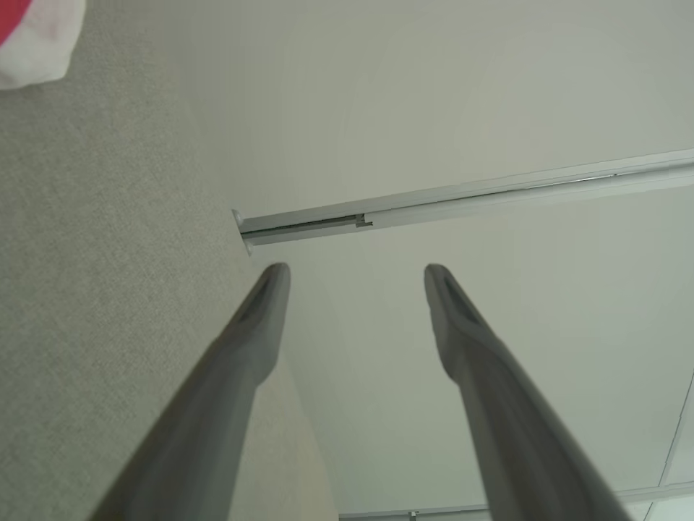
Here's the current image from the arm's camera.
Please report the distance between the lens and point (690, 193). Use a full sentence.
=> In camera coordinates, point (690, 193) has a depth of 0.657 metres.
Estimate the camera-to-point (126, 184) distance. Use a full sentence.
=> From the viewpoint of this photo, point (126, 184) is 0.239 metres away.
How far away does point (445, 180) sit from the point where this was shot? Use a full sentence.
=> The estimated depth of point (445, 180) from the camera is 0.681 metres.
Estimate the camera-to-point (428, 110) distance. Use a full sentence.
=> The estimated depth of point (428, 110) from the camera is 0.620 metres.
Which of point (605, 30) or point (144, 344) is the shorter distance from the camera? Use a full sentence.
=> When point (605, 30) and point (144, 344) are compared by distance to the camera, the closer is point (144, 344).
